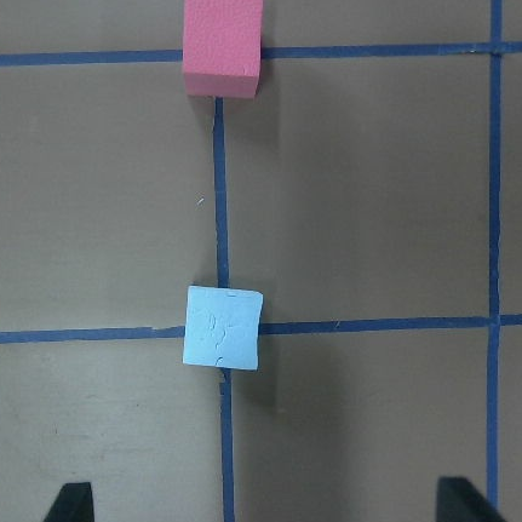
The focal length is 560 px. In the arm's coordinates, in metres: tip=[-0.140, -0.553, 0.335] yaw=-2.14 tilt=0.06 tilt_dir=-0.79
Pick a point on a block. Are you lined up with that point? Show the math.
Block: pixel (221, 36)
Where the gripper would land: (229, 342)
Gap right in the image ≈ -0.005 m
Gap up in the image ≈ 0.243 m
Image right, in the arm's axes = (cos(yaw), sin(yaw)) = (cos(-2.14), sin(-2.14)) = (-0.539, -0.842)
Image up, in the arm's axes = (-sin(yaw), cos(yaw)) = (0.842, -0.539)
Move = gap right * image right + gap up * image up = -0.005 * (-0.539, -0.842) + 0.243 * (0.842, -0.539) = (0.207, -0.127) m
New position = tip + move = (-0.140, -0.553) + (0.207, -0.127) = (0.067, -0.680) m
Length of the move = sqrt(0.207^2 + (-0.127)^2) = 0.243 m
Lined up (within 0.02 m)? 0.243 >= 0.02, so no
